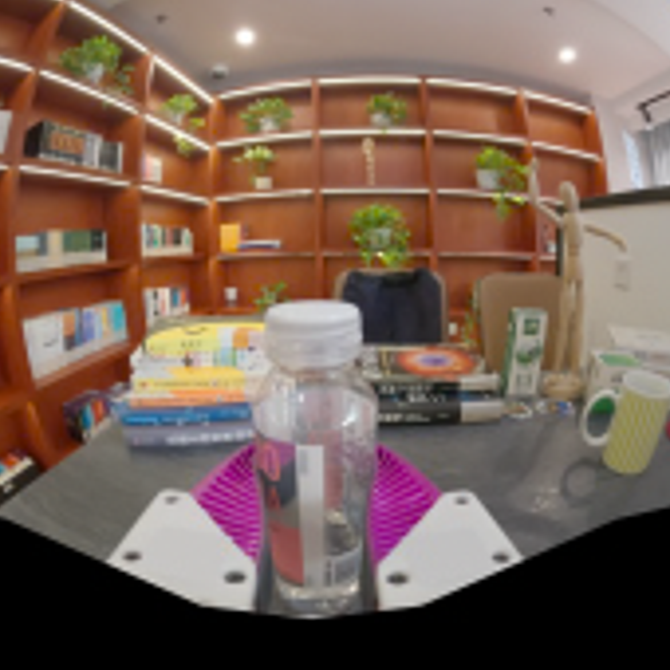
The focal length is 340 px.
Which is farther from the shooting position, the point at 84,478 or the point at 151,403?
the point at 151,403

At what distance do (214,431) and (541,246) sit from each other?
99.73 inches

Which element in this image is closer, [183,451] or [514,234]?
[183,451]

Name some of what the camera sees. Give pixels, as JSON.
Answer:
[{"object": "yellow-green cup", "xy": [636, 423]}, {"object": "clear bottle", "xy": [313, 451]}]

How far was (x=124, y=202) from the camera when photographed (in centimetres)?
155.6

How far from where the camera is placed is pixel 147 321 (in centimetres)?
195.1

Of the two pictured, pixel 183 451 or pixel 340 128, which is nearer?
pixel 183 451

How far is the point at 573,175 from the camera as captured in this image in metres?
2.064

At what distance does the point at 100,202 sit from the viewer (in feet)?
4.970

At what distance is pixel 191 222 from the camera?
2.498 metres

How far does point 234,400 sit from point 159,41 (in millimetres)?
2421

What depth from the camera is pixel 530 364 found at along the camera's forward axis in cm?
45.0

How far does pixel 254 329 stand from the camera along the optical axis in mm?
488

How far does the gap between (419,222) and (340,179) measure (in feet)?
2.177

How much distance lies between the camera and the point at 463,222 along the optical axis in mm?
2307

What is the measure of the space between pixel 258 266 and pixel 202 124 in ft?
3.934

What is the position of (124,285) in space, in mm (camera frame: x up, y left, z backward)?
(264, 1212, -1705)

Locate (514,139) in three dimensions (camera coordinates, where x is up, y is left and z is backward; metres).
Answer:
(1.348, -1.317, -1.914)
